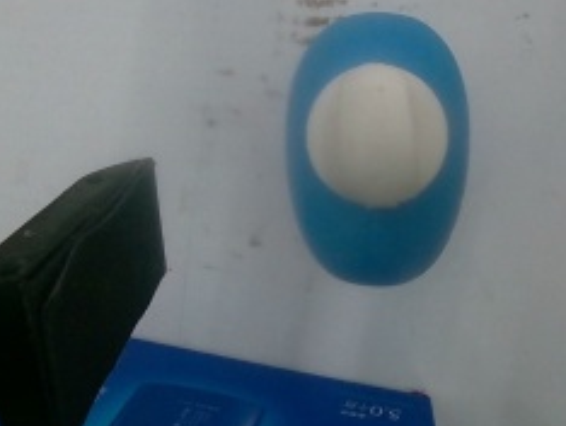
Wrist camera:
Prompt: Imagine the robot picked up the white cap seen at (x=373, y=134) and placed it at the blue box seen at (x=262, y=405). Would it have moved the object closer to the camera or farther from the camera?
Response: Farther.

Prompt: Based on the image, is the white cap seen at (x=373, y=134) less than 2.1 inches across? True or false?
Response: True.

Prompt: State whether the blue box seen at (x=262, y=405) lies to the right or left of the white cap seen at (x=373, y=134) as seen in the image.
Response: Left.

Prompt: To land on the white cap seen at (x=373, y=134), should the blue box seen at (x=262, y=405) move up or down on screen?
Response: Up.

